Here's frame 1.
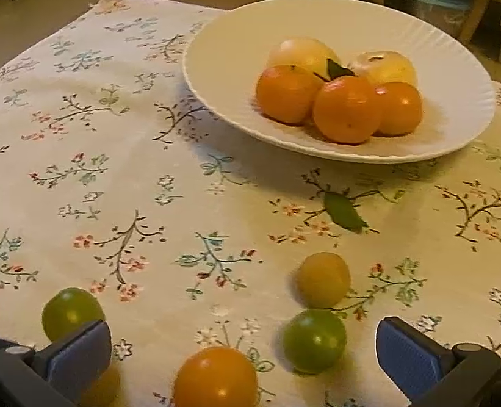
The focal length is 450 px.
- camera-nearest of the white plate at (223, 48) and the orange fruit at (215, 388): the orange fruit
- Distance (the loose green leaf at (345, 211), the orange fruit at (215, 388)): 12.8 cm
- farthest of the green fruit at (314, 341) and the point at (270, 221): the point at (270, 221)
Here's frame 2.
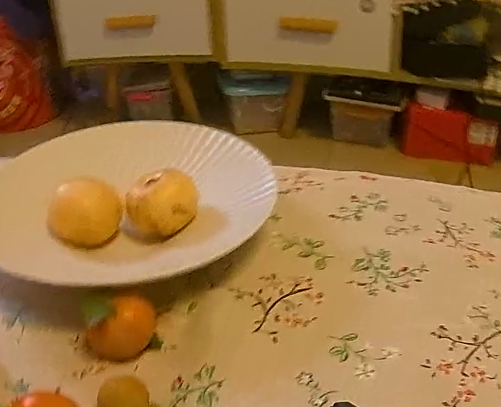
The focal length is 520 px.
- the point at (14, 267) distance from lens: 26.4 cm
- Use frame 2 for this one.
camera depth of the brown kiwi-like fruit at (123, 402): 22.0 cm
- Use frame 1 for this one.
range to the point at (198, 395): 15.9 cm
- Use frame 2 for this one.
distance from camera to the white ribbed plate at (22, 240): 31.1 cm
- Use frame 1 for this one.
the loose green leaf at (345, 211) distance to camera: 24.9 cm
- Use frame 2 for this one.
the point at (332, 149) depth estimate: 118.2 cm
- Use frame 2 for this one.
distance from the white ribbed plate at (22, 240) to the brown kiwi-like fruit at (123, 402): 14.5 cm
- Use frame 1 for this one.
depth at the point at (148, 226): 24.5 cm
